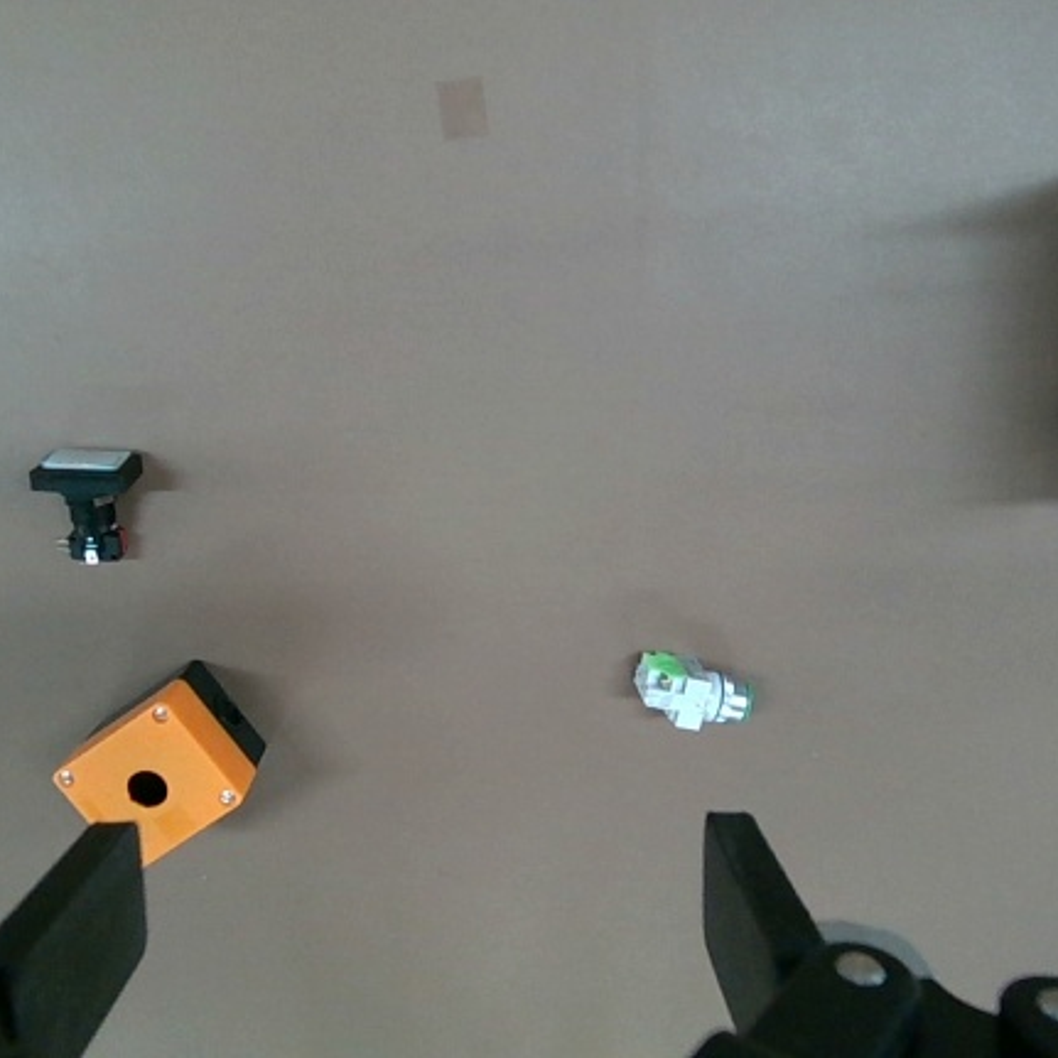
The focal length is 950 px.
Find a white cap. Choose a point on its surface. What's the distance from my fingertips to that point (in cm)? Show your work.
Where the fingertips would meet: pixel (429, 839), depth ≈ 16.4 cm
White cap: pixel (84, 497), depth ≈ 50.6 cm
Forward = object depth - fingertip depth = 50.6 - 16.4 = 34.2 cm
Right of the fingertips ≈ -20.5 cm
Down from the fingertips ≈ -5.3 cm
Total distance = √(forward² + right² + down²) = √(34.2² + (-20.5)² + (-5.3)²) = 40.2 cm
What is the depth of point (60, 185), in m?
0.504
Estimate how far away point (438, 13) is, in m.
0.490
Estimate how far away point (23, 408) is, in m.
0.527
